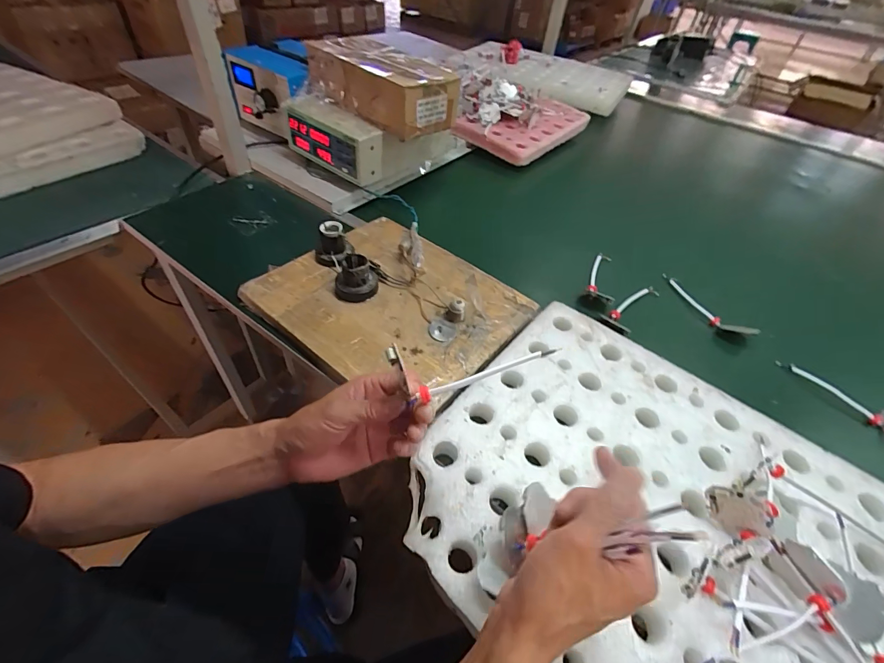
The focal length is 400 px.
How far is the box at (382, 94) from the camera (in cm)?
72.5
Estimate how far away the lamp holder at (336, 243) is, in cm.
59.4
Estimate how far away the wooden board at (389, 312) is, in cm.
55.7
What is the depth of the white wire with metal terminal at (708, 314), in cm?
63.4
